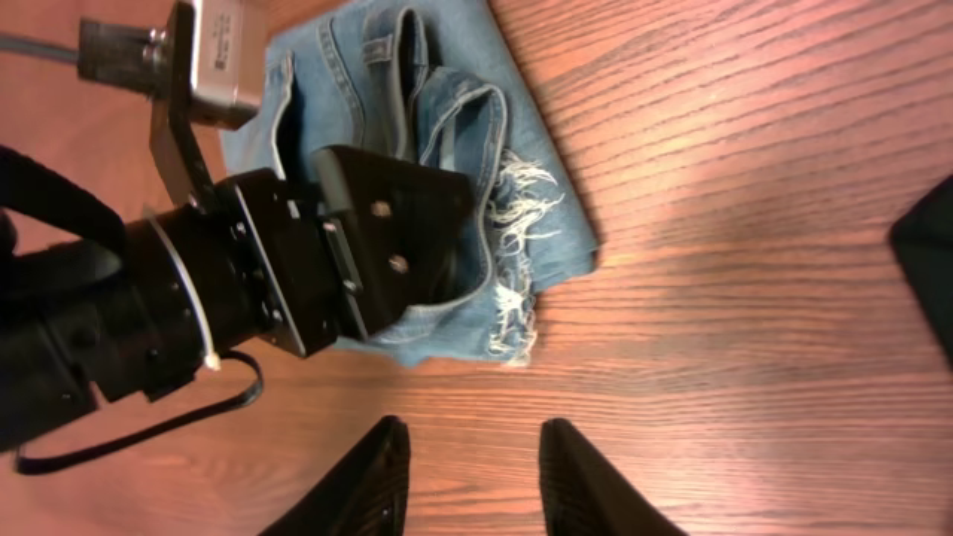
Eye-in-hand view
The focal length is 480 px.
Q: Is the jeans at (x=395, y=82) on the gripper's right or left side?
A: Hmm, left.
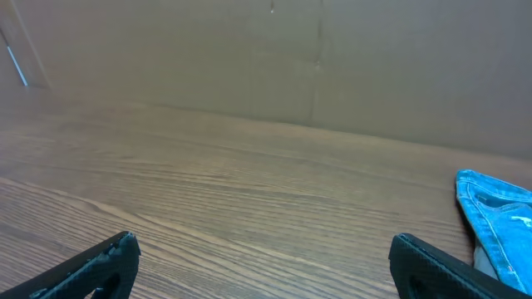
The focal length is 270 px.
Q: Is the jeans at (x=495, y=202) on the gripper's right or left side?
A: Hmm, right.
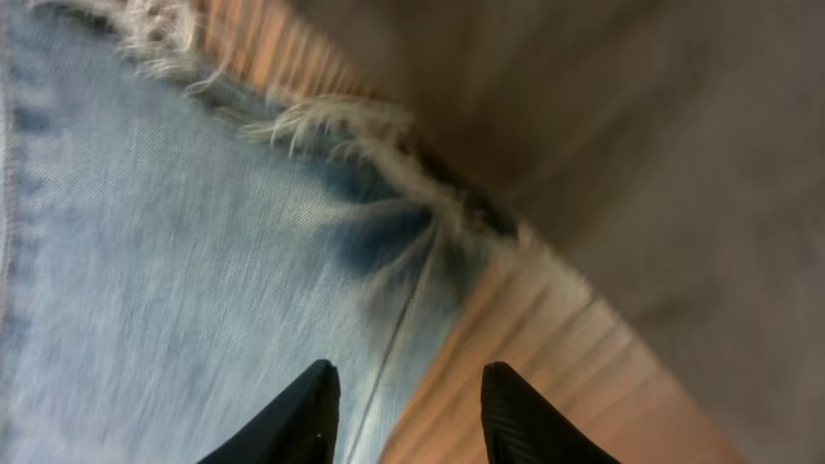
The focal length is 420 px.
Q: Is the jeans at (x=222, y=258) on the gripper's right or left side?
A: Hmm, left.
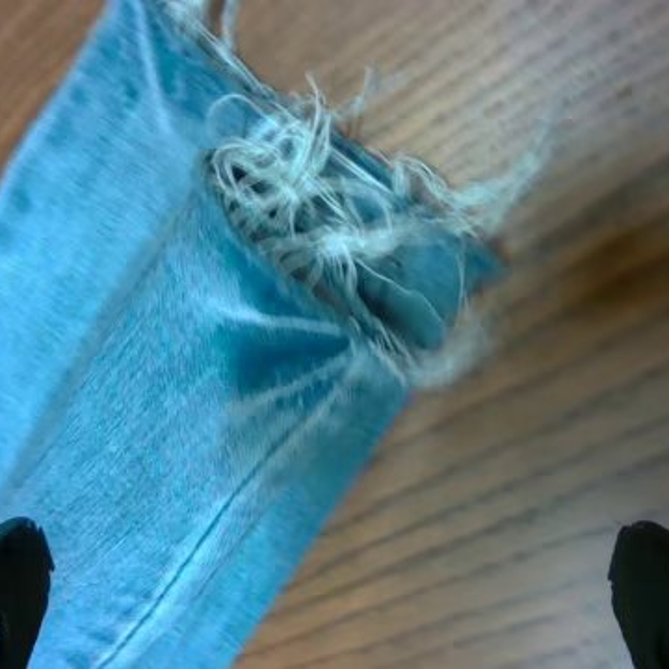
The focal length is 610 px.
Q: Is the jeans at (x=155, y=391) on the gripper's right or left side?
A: Hmm, left.
